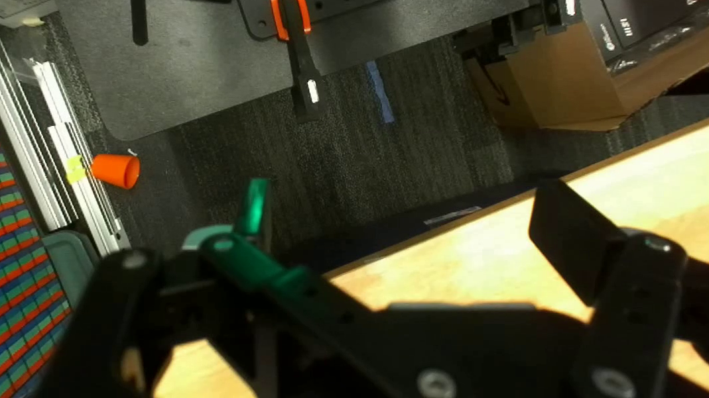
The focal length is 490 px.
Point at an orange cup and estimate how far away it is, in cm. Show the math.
Location: (115, 168)
Endpoints: (94, 160), (138, 175)
Size in pixels = sqrt((138 - 94)**2 + (175 - 160)**2) = 46 px
Real size ~ 10.7 cm
Distance = focal length * real size / size in pixels = 490 * 10.7 / 46 = 114.0 cm
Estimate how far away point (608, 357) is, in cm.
7.4
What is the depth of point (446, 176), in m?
1.337
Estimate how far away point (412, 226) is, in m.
1.223
